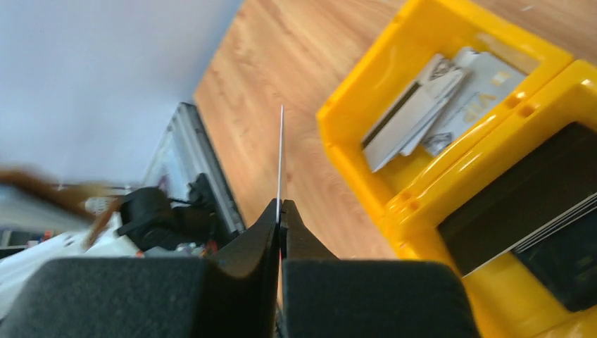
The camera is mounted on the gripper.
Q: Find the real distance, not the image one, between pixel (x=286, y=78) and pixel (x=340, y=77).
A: Approximately 10.1 cm
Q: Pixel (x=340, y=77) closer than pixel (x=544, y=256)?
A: Nope
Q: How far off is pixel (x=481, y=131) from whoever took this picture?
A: Approximately 19.1 cm
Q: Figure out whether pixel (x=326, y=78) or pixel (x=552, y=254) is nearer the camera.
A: Pixel (x=552, y=254)
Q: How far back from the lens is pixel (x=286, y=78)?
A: Approximately 44.6 cm
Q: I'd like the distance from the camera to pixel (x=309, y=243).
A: Approximately 8.9 cm
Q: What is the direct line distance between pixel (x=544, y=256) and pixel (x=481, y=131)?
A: Approximately 9.7 cm
